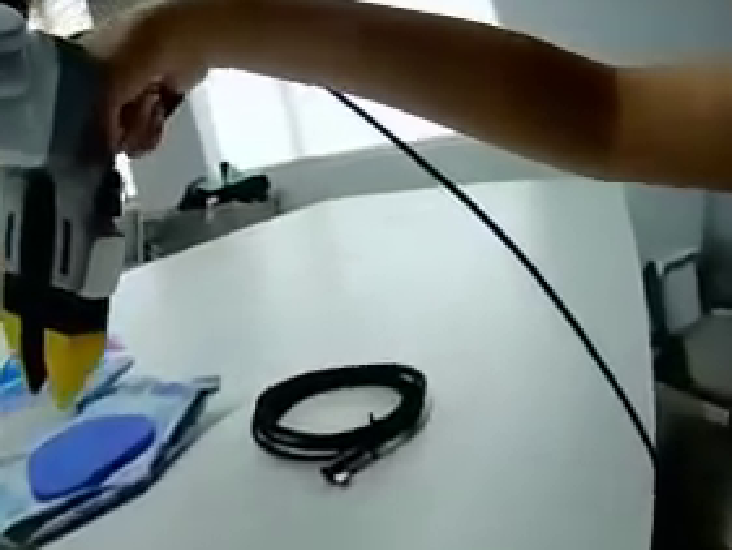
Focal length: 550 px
Query: What's the depth to the spot at pixel (x=496, y=535)?
a. 25.1 cm b. 41.6 cm
Result: a. 25.1 cm
Query: Would you say the spot at pixel (x=397, y=24) is behind the spot at pixel (x=326, y=196), depth-wise, from the camera's view?
a. Yes b. No
Result: b. No
Query: depth from camera for the spot at pixel (x=199, y=254)
a. 133.1 cm b. 1203.4 cm c. 577.7 cm d. 277.3 cm
Result: a. 133.1 cm
Query: Find the distance between the spot at pixel (x=92, y=483) and the spot at pixel (x=496, y=535).
a. 15.9 cm b. 26.1 cm
Result: b. 26.1 cm
Query: Depth of the spot at pixel (x=92, y=483) from the viewer?
a. 57.7 cm b. 31.7 cm
Result: b. 31.7 cm
